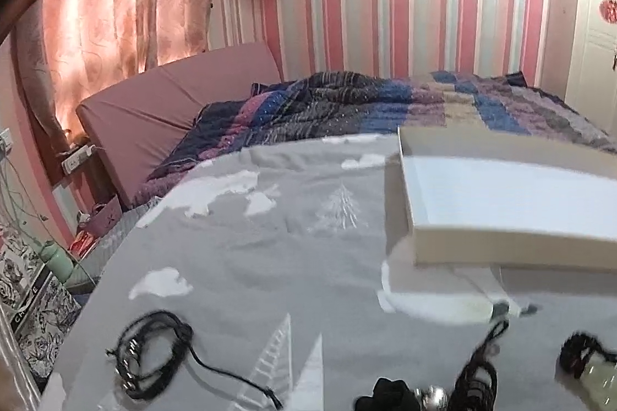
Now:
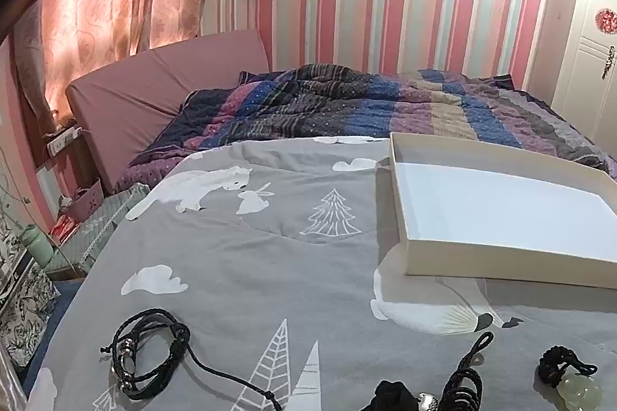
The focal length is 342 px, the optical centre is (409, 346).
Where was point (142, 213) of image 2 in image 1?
[153, 220]
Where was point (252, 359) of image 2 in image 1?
[254, 356]
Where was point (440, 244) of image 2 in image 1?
[448, 230]
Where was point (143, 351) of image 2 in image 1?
[147, 353]
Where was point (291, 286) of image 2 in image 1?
[296, 281]
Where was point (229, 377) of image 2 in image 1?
[229, 375]
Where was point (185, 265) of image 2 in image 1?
[191, 266]
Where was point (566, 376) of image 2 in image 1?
[590, 364]
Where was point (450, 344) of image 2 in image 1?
[462, 334]
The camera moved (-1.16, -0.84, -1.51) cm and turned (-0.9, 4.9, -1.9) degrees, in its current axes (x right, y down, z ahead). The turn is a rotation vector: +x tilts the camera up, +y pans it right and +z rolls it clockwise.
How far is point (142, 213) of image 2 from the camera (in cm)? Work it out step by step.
In image 1: (153, 220)
Lens distortion: too large to triangulate
Depth by eye ≈ 28.4 cm
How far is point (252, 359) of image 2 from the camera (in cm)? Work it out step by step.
In image 1: (254, 356)
Lens distortion: too large to triangulate
Depth by eye ≈ 19.8 cm
